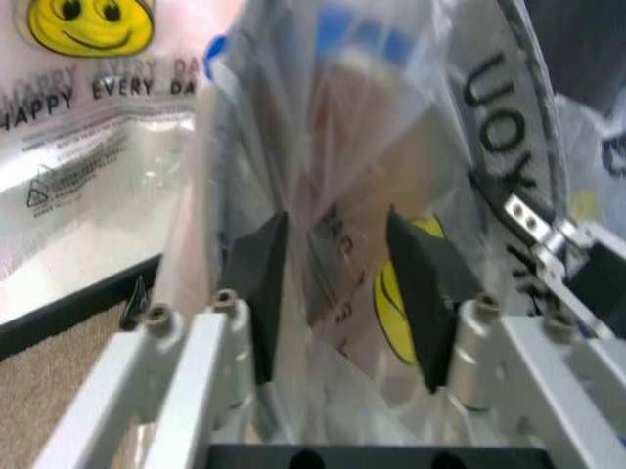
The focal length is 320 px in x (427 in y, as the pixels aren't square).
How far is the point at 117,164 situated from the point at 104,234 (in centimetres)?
12.1

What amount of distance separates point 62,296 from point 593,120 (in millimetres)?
880

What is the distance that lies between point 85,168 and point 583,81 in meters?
0.724

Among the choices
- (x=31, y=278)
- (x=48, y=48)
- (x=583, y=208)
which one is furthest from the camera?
(x=583, y=208)

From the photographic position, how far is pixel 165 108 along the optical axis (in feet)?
1.226

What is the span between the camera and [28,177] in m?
0.314

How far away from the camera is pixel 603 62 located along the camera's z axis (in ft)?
1.637

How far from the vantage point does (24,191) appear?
31.5 cm

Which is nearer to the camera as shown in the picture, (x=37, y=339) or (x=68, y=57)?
(x=68, y=57)

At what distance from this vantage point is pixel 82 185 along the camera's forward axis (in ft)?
1.177

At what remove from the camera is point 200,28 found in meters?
0.338

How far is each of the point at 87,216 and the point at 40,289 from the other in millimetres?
157

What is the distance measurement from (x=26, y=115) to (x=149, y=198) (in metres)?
0.156

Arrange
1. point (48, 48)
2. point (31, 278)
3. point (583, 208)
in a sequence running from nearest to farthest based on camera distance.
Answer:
point (48, 48)
point (31, 278)
point (583, 208)

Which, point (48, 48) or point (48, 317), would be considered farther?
point (48, 317)

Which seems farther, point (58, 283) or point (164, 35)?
point (58, 283)

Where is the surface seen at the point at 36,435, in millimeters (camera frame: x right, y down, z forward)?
(-374, 201, 429)

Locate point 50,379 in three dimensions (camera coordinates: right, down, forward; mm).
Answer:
(-388, 157, 466)

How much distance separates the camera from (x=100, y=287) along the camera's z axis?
0.503 m

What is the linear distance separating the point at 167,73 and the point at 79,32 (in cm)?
8.1

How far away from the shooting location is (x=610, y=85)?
1.687 ft

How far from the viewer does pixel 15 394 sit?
1.478 feet

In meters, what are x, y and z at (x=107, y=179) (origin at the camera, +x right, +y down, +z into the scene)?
(-0.247, -0.053, 0.380)
